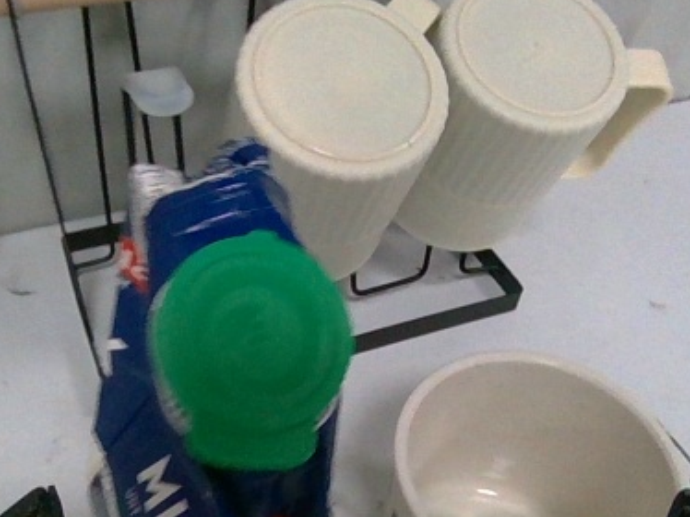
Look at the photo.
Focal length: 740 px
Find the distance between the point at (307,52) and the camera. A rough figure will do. The camera is 26 centimetres from the point at (307,52).
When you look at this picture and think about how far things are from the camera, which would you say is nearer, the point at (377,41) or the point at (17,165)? Pretty sure it's the point at (377,41).
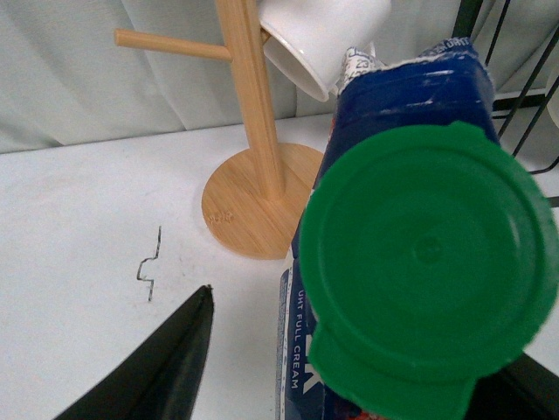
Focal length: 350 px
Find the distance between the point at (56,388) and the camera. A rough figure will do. The camera is 23 centimetres from the point at (56,388).
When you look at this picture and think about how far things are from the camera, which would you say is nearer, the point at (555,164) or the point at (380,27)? Pretty sure it's the point at (380,27).
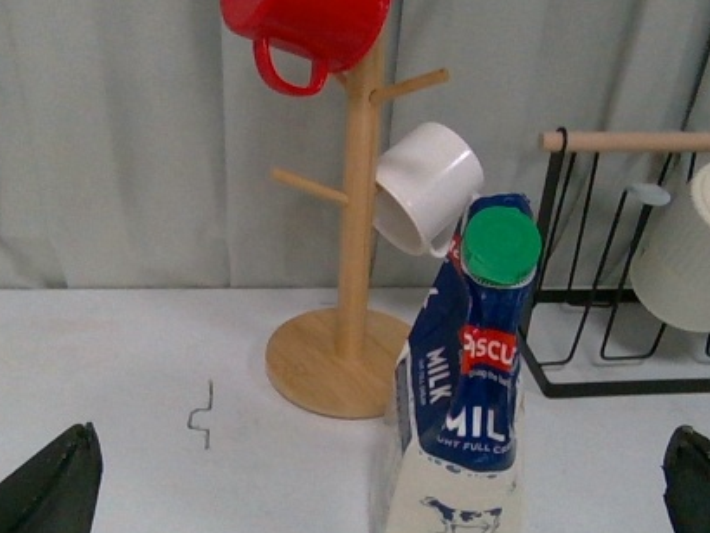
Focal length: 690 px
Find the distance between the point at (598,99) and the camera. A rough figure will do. The camera is 55 centimetres from the point at (598,99).
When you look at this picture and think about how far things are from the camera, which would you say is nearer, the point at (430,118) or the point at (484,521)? Pretty sure it's the point at (484,521).
